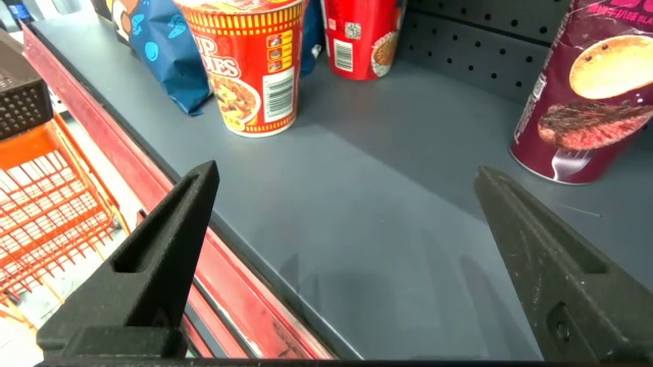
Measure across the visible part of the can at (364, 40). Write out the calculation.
Real span ~ 7.2 cm
Edge pixels: (325, 40), (397, 40)
Span in the image = 397 - 325 = 72 px
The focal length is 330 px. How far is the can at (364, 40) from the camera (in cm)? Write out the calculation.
Depth = focal length * real span / span in the image = 330 * 7.2 / 72 = 33.0 cm
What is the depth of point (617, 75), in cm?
18.3
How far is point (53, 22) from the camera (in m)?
0.448
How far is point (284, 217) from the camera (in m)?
0.216
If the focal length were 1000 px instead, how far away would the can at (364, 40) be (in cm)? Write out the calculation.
Depth = focal length * real span / span in the image = 1000 * 7.2 / 72 = 100.0 cm
